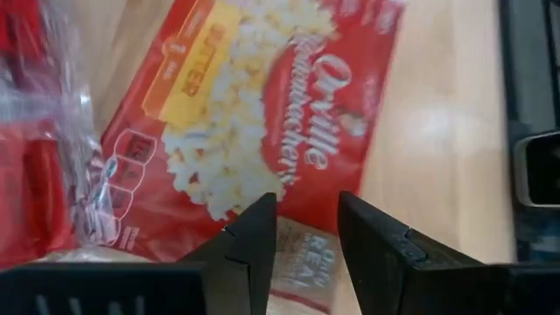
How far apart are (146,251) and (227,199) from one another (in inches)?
1.32

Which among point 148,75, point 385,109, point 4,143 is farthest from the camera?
point 385,109

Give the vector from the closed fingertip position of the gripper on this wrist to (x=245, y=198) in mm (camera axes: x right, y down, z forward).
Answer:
(-24, -4, 1)

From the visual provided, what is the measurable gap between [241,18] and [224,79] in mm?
31

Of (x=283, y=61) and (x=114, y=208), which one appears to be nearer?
(x=114, y=208)

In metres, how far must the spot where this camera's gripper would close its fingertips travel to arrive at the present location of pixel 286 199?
0.010

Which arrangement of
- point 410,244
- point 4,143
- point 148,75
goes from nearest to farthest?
point 410,244, point 4,143, point 148,75

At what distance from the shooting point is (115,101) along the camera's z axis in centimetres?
11.0

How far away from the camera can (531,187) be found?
16.1 centimetres

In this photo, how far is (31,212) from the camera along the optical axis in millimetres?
91

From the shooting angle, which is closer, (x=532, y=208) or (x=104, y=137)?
(x=104, y=137)

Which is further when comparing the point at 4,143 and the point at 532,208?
the point at 532,208

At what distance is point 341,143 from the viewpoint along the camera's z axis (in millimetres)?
124

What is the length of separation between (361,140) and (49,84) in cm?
12.4

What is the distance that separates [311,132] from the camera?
12.0 cm

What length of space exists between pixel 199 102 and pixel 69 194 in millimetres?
56

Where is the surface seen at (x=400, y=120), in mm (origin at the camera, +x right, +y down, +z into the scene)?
(65, -22, 157)

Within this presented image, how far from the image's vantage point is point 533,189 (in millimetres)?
160

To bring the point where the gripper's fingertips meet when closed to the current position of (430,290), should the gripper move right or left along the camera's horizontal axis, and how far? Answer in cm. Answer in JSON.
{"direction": "right", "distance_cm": 1.7}

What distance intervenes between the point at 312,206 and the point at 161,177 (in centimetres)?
5.9

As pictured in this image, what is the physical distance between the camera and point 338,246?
115 millimetres

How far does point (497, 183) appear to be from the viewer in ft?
0.560

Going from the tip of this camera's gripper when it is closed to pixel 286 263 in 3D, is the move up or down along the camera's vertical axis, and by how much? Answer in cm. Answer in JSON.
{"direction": "down", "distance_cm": 2.1}

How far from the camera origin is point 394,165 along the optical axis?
5.84 inches

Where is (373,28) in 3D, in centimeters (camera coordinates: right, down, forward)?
(4.6, -6.6, 14.2)

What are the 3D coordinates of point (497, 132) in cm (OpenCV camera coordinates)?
(13.9, -1.8, 18.1)

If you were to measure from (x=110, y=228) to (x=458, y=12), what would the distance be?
0.794 ft
